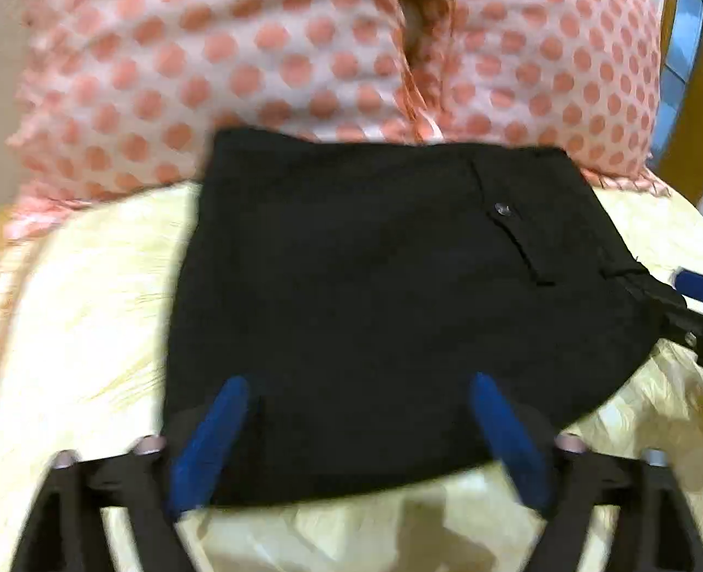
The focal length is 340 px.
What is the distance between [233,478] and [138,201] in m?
0.283

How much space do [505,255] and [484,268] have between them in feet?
0.070

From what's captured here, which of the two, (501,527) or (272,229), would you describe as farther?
(272,229)

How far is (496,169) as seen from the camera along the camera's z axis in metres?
0.257

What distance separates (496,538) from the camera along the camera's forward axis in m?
0.121

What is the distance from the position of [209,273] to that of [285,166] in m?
0.107

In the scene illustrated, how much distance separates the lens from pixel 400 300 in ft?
0.628

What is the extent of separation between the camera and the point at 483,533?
0.406 feet

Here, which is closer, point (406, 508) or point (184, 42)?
point (406, 508)

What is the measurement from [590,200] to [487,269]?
0.497ft

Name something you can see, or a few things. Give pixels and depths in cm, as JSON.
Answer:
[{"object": "black pants", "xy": [374, 282], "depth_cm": 19.8}, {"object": "cream bedspread", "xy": [89, 316], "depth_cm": 19.8}, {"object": "small button", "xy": [503, 211], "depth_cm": 23.1}]

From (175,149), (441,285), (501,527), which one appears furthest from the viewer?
(175,149)

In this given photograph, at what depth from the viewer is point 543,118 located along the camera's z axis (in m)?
0.277

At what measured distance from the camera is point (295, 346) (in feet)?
0.559

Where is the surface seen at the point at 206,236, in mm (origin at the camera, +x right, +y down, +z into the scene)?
(-95, -32, 202)

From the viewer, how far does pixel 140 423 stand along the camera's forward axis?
0.492ft

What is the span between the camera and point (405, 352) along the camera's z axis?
0.173m

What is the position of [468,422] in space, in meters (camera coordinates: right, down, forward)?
(0.058, 0.069, 0.152)
